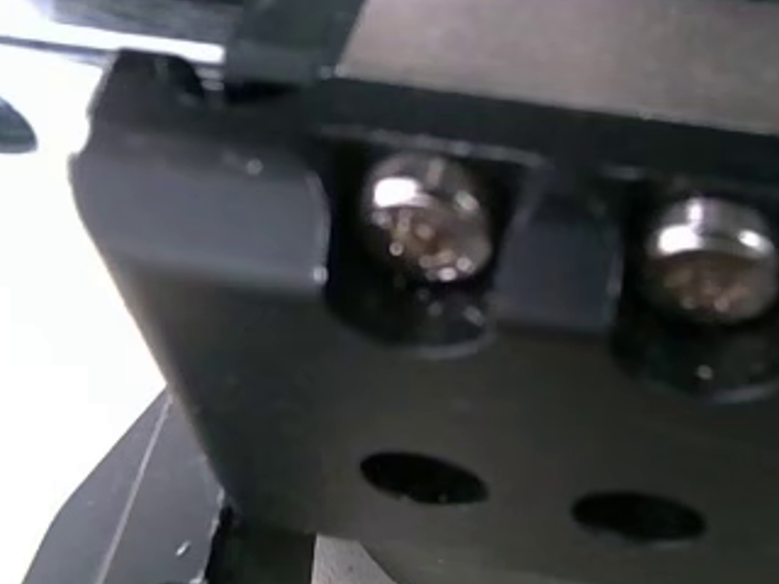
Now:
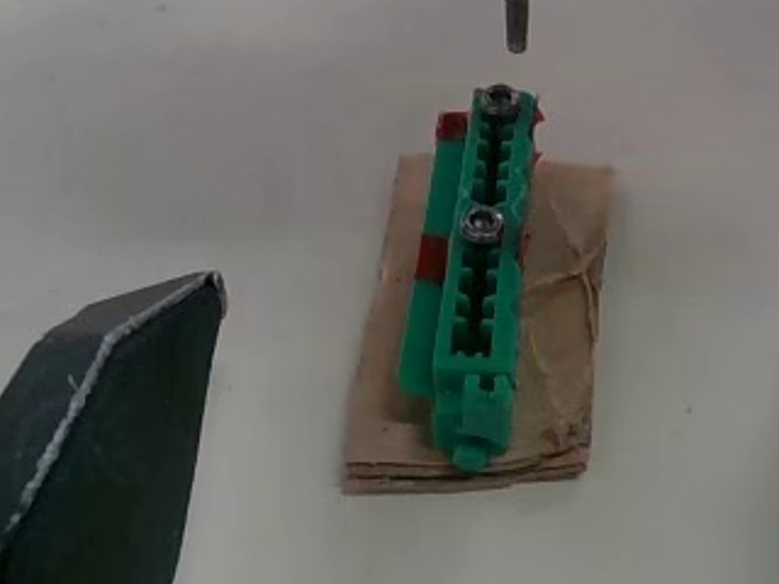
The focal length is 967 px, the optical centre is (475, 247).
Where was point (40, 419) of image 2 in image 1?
on the gripper
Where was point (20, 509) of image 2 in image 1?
on the gripper
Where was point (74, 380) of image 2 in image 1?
on the gripper
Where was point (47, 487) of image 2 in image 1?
on the gripper
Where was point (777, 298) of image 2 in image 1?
out of view
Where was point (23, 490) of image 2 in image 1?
on the gripper
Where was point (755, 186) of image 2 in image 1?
out of view
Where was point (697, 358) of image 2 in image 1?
out of view
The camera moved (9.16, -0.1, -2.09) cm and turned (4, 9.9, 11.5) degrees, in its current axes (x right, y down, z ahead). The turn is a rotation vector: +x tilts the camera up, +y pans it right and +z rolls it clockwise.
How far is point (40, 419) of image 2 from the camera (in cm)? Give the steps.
In image 1: it moves with the camera, so can't triangulate
Depth: about 6.5 cm
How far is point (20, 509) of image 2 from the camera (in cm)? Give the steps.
In image 1: it moves with the camera, so can't triangulate
Depth: about 5.9 cm
